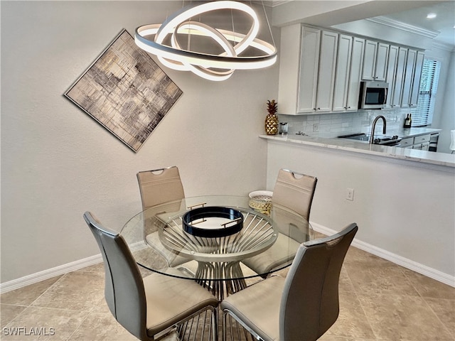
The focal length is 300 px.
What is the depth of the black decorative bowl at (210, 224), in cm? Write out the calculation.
Edges: (181, 222), (243, 222)
Actual span ≈ 37.8 cm
Span in pixels = 243 - 181 = 62 px
Depth = focal length * actual span / span in pixels = 300 * 37.8 / 62 = 182.9 cm
